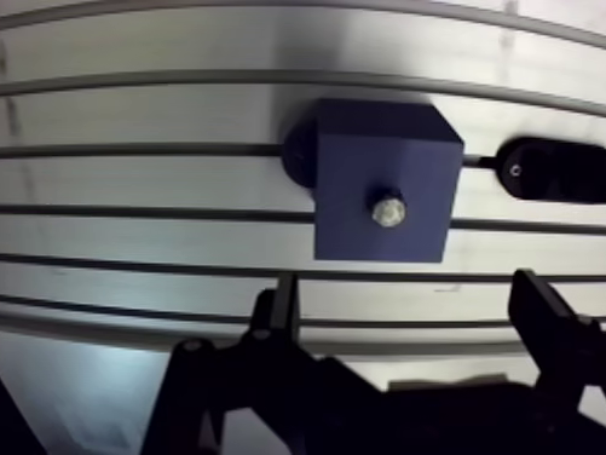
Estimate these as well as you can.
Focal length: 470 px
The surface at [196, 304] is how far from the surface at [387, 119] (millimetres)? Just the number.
220
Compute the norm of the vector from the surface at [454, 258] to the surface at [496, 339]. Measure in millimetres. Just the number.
110
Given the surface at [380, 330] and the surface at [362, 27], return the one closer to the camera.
surface at [362, 27]
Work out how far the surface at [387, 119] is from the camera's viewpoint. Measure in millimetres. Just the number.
251
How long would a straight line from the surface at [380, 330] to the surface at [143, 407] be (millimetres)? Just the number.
256
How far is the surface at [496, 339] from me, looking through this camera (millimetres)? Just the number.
390
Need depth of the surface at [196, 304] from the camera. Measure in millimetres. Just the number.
373
